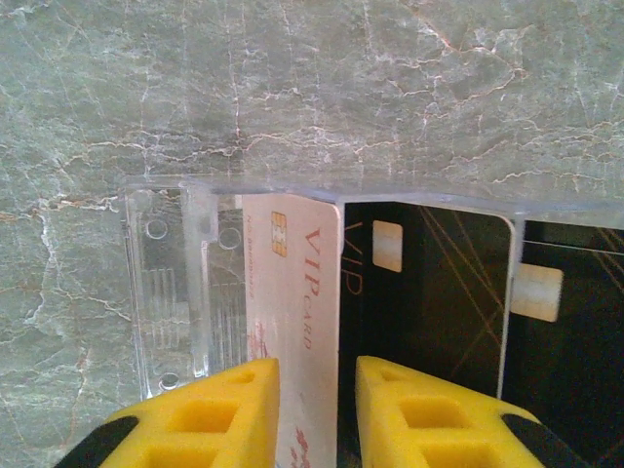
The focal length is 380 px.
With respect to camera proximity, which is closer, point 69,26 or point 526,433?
point 526,433

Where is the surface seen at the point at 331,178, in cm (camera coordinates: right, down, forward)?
(0.7, -2.1, 15.5)

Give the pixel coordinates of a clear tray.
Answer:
(166,283)

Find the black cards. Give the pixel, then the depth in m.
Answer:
[429,283], 0.080 m

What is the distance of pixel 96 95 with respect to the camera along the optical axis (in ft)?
0.414

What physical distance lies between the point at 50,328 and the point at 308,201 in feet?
0.381

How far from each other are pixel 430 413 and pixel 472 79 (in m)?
0.143

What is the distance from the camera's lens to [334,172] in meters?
0.154

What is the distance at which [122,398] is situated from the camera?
0.149m

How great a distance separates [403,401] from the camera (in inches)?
2.76

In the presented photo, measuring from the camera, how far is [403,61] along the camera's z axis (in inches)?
6.04

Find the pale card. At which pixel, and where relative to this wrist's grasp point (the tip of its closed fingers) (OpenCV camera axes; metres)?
[292, 283], offset (-0.006, -0.022, 0.002)

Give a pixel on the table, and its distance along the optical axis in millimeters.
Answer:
(390, 88), 154 millimeters

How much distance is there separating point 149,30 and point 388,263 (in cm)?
11.1

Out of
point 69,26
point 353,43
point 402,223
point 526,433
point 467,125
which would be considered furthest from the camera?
point 467,125

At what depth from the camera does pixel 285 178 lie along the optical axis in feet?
0.490

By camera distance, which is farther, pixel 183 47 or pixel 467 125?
pixel 467 125

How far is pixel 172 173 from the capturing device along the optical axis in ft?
0.450

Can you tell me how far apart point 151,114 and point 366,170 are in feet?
0.275

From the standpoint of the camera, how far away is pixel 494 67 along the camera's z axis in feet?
0.543

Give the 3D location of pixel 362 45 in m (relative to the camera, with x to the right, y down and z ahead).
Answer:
(0.018, -0.072, 0.147)
